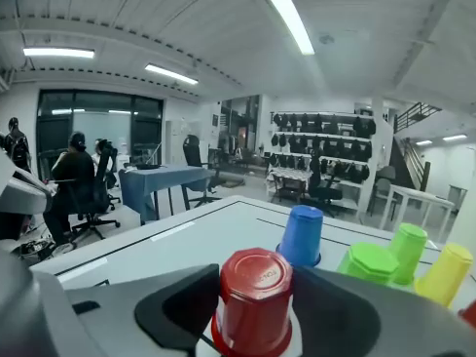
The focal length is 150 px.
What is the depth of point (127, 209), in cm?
198.3
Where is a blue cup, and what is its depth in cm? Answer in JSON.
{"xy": [305, 235], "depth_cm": 19.1}
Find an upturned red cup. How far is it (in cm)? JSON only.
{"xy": [256, 303], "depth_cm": 7.5}
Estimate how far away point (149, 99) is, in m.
3.448
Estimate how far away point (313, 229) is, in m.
0.189
